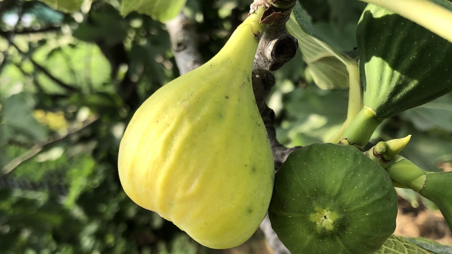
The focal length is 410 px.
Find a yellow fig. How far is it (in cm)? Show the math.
Position in the image: (204, 147)
Opposite edges: (190, 236), (259, 8)
Span in the image = √((259 − 190)² + (236 − 8)²) = 238 px
Physical span ≈ 8.0 cm
Distance = focal length × physical span / span in the image = 410 × 8.0 / 238 = 13.8 cm
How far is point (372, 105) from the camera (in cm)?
15.9
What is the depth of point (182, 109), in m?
0.136
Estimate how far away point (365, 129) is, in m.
0.162
